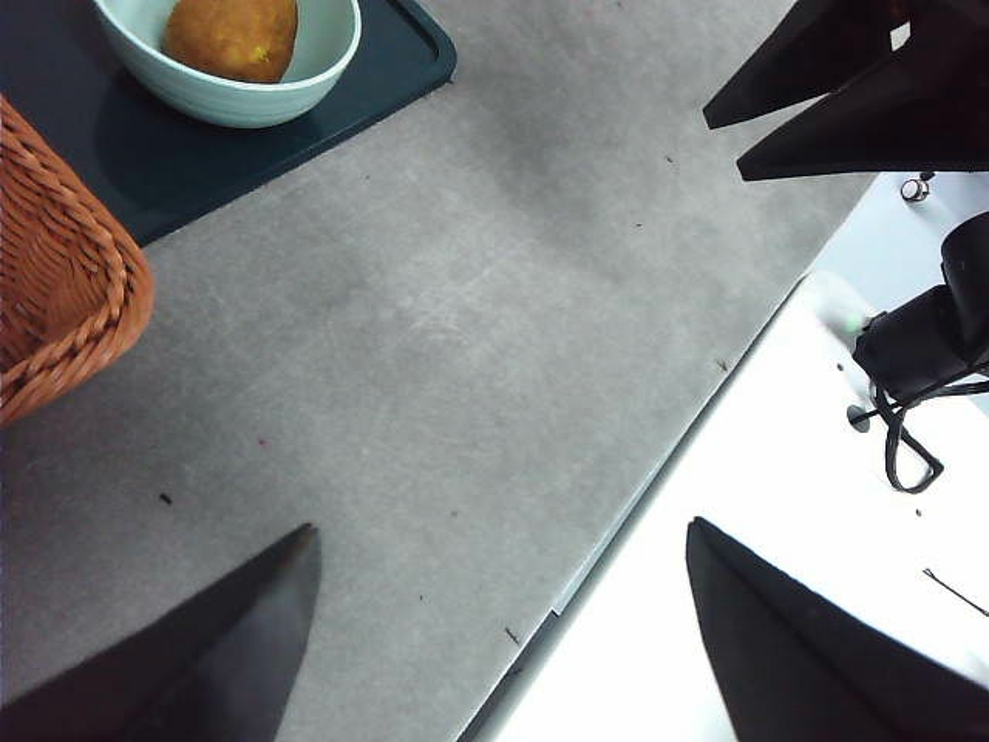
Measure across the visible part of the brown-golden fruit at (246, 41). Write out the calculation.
Actual size ~ 6.1 cm
Opposite edges: (163, 41), (294, 41)
Size in the image = 294 - 163 = 131 px
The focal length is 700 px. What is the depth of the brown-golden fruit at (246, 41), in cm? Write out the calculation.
Distance = focal length * actual size / size in the image = 700 * 6.1 / 131 = 32.6 cm
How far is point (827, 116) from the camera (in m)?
0.211
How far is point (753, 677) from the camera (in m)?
0.096
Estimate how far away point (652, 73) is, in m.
0.538
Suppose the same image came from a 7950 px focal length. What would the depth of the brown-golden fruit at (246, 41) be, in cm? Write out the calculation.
Distance = focal length * actual size / size in the image = 7950 * 6.1 / 131 = 370.2 cm
